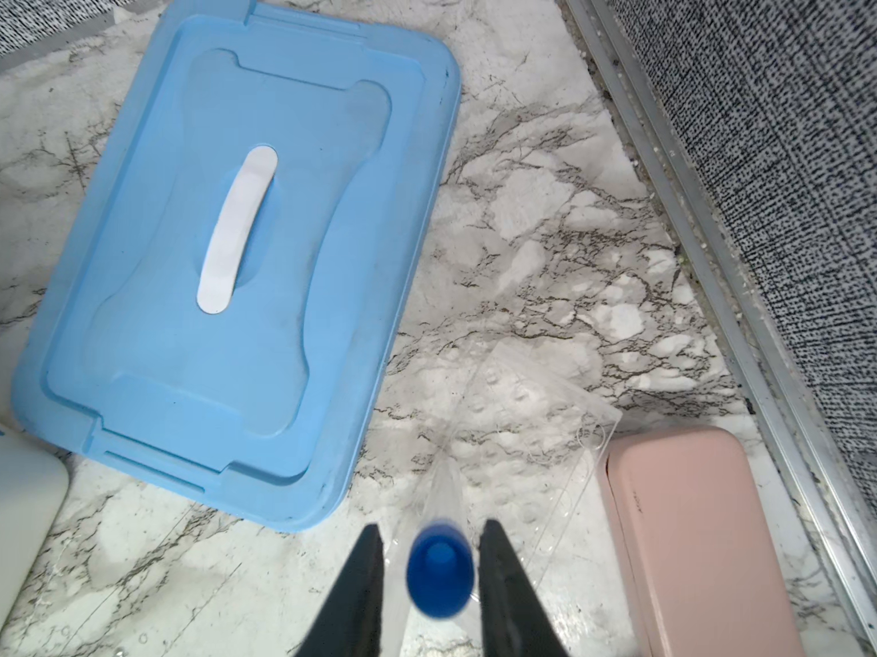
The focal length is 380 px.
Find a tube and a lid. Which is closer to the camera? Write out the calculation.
Tube: at (438, 569), depth ≈ 8.3 cm
Lid: at (306, 267), depth ≈ 25.5 cm
Comparison: 8.3 < 25.5
Closer to the camera: tube
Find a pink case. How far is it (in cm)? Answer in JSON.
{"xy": [692, 564], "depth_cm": 19.4}
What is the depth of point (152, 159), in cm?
27.8
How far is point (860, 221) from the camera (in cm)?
21.0
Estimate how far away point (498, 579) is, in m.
0.07
